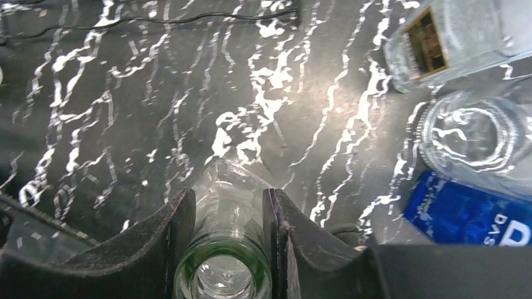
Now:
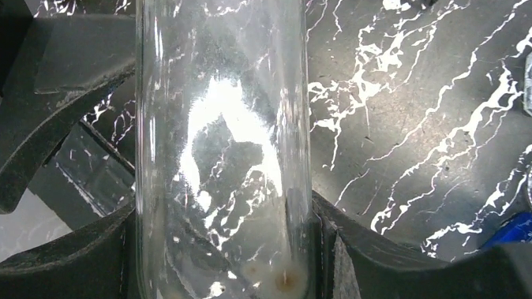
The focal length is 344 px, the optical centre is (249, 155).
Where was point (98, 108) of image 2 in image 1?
[36, 190]
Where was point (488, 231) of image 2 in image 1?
[405, 195]
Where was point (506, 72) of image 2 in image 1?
[373, 63]
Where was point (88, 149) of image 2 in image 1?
[36, 232]
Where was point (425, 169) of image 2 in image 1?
[339, 159]
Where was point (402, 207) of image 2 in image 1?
[331, 198]
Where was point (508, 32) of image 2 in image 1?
[365, 32]
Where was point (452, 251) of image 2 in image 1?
[383, 221]
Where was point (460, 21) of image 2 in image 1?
[326, 32]
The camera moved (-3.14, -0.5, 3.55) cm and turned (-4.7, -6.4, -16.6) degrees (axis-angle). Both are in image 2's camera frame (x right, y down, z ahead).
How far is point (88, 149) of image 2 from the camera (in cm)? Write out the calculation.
In image 1: (36, 232)
Lens distortion: small
Corrected for the turn = (36, 232) rotated by (4.7, 6.4, 16.6) degrees = (79, 145)
Shift in x = 79 − 88 = -9 px, too small to triangulate
Depth by eye ≈ 43.4 cm
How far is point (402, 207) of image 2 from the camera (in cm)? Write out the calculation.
In image 1: (331, 198)
Lens distortion: small
Corrected for the turn = (331, 198) rotated by (4.7, 6.4, 16.6) degrees = (359, 198)
Shift in x = 359 − 402 = -43 px
Pixels from centre = 359 − 249 = 110 px
Depth = (focal length × move right − pixels from centre × move ahead) / shift = (344 × (-3.14) − 110 × 3.55) / (-43) = (-1080.16 − 390.5) / (-43) = -1470.66 / (-43) = 34.2 cm
